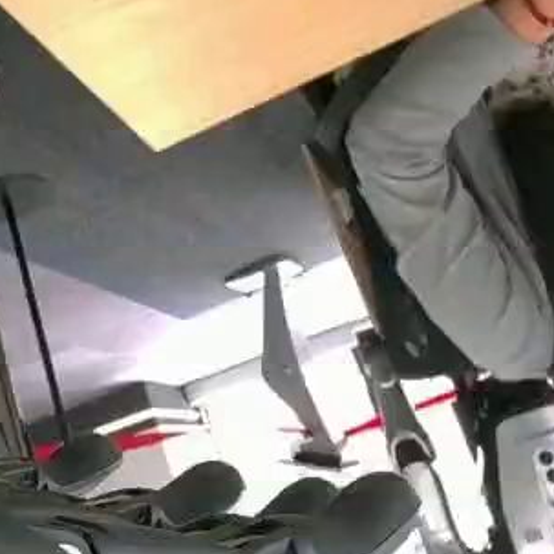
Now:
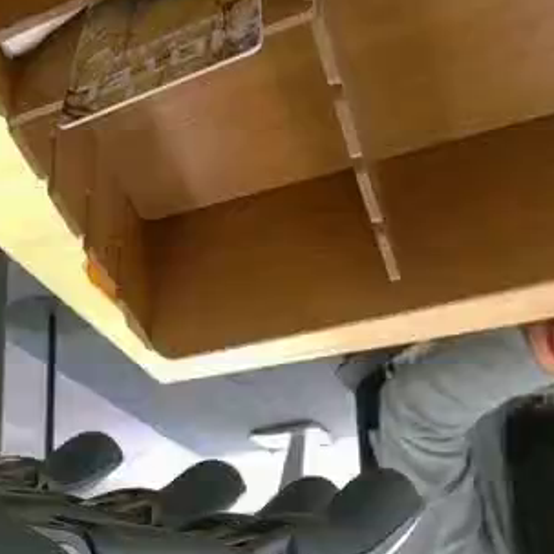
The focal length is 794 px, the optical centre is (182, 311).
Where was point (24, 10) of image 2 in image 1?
out of view
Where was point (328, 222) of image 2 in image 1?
out of view
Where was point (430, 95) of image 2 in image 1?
out of view
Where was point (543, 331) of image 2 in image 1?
out of view
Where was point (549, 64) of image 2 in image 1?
out of view
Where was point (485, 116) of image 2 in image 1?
out of view
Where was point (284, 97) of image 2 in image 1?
out of view
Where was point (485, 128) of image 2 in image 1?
out of view
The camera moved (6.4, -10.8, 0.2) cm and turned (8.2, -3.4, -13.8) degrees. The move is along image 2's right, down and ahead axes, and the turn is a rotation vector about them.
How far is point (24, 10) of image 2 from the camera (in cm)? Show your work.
Same point in image 1: out of view, so can't triangulate
Estimated depth: about 22.4 cm
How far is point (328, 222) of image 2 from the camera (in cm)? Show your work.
Same point in image 1: out of view, so can't triangulate
Estimated depth: about 30.0 cm
